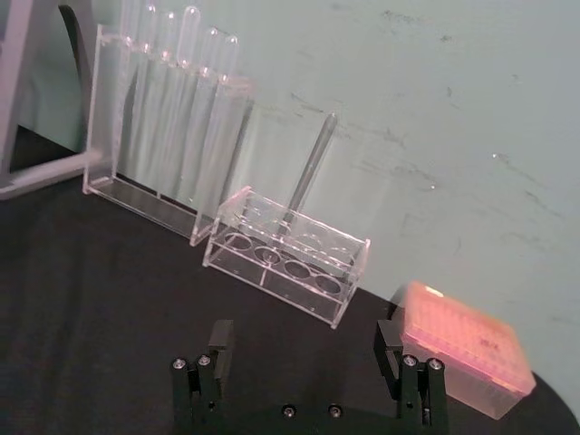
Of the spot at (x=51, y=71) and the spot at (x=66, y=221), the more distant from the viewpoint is the spot at (x=51, y=71).
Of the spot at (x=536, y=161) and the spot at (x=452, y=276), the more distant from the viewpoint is the spot at (x=452, y=276).
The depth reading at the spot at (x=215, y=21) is 38.0 centimeters.
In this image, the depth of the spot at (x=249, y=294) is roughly 36.1 centimeters.
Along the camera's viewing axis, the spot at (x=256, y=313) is 34.4 centimeters out.
